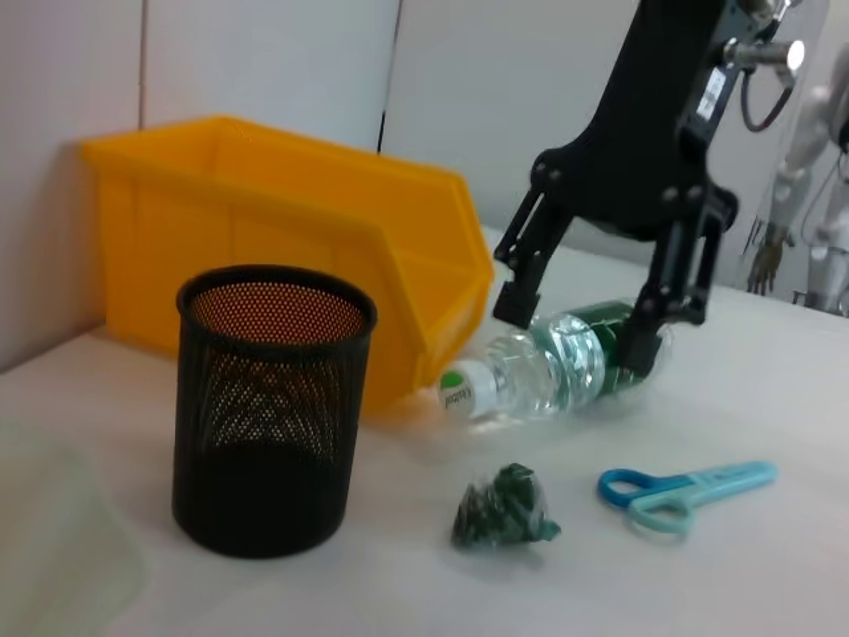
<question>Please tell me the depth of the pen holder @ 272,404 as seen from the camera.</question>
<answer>about 31.5 centimetres</answer>
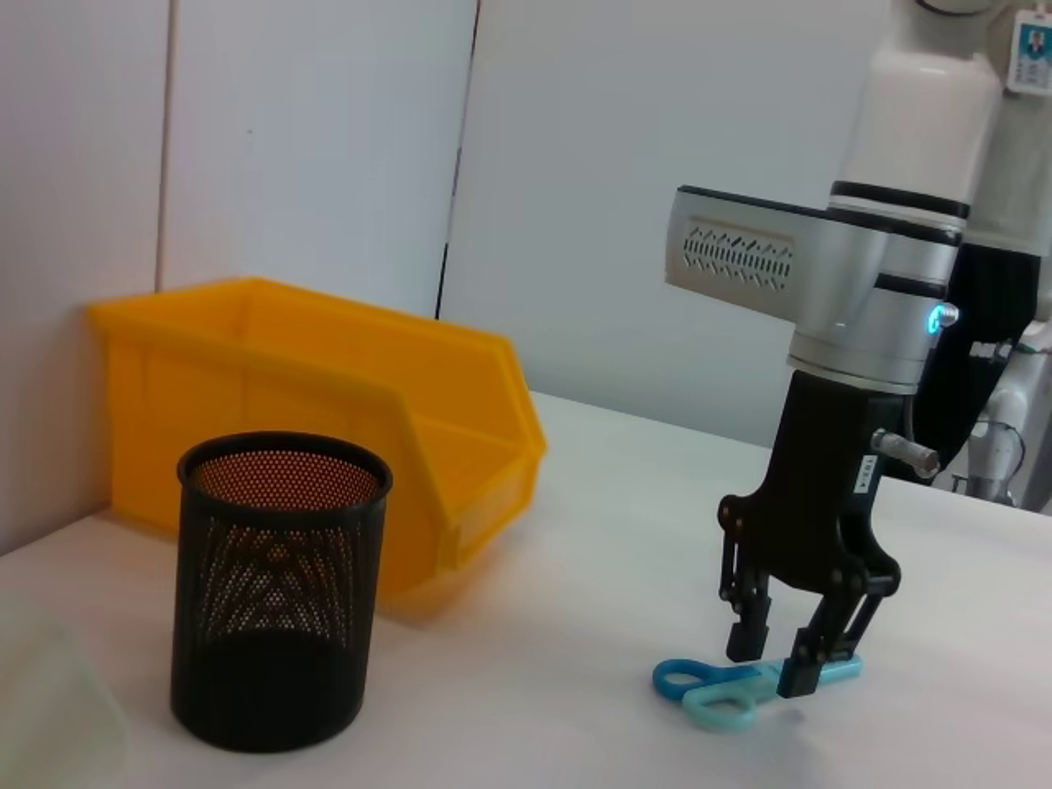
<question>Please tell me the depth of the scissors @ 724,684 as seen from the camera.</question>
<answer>about 47.1 centimetres</answer>
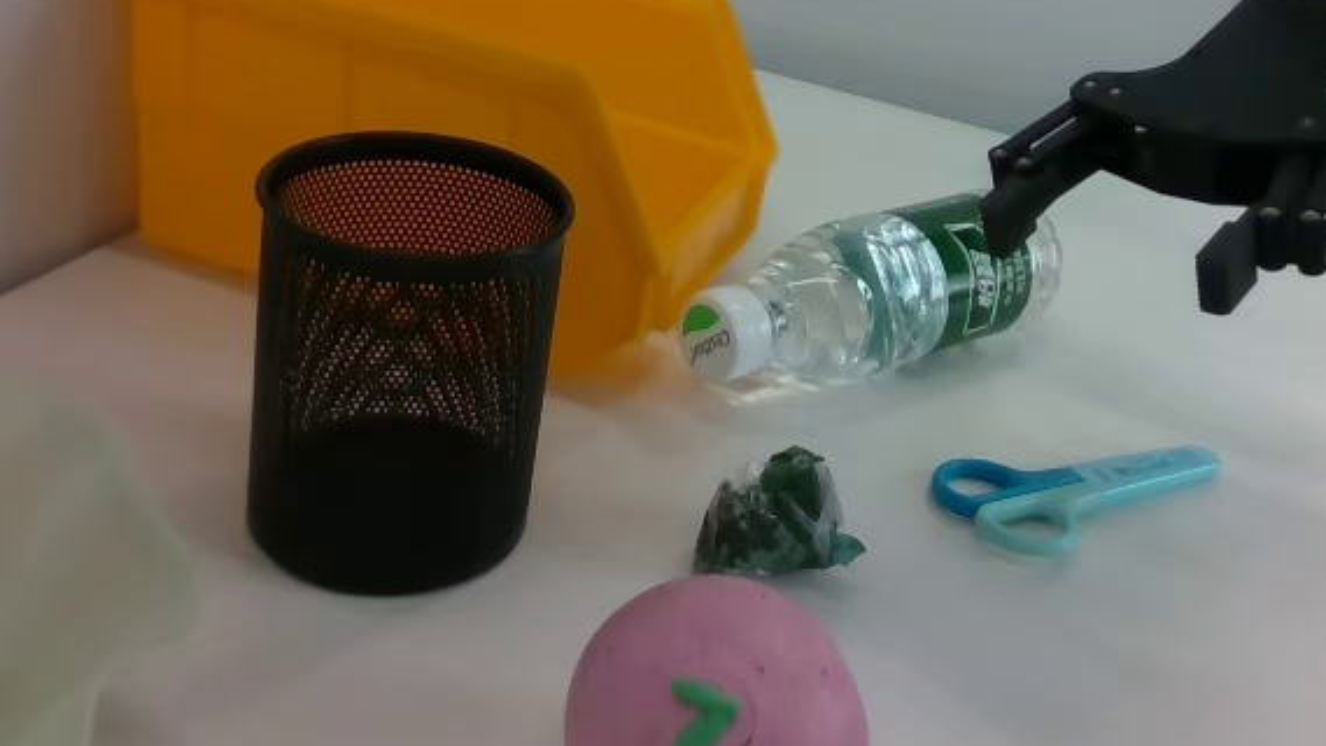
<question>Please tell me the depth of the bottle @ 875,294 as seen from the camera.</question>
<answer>about 51.1 centimetres</answer>
